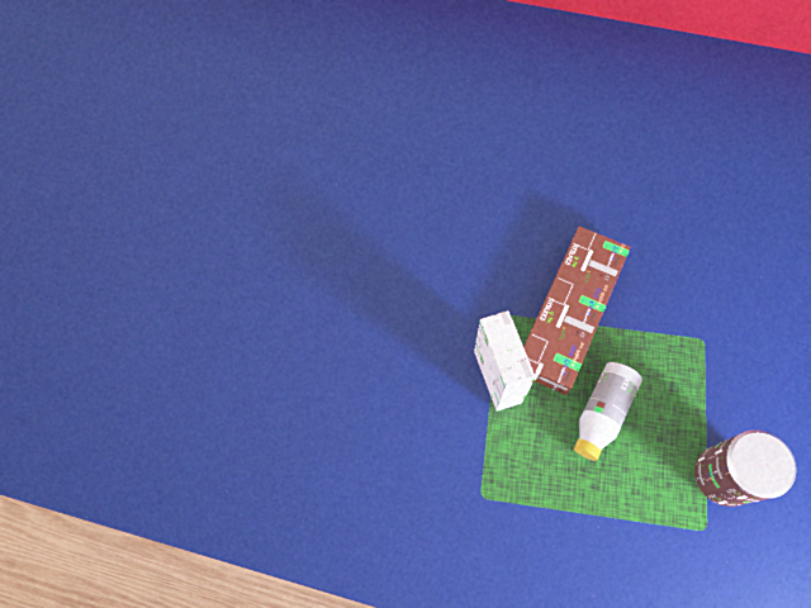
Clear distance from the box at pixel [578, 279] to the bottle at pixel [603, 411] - 2.7 cm
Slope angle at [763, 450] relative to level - 0°
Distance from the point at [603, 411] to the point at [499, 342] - 16.6 cm
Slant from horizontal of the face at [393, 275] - 0°
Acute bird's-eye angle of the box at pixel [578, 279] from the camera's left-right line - 64°
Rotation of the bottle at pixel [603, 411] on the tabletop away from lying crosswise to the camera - 60°
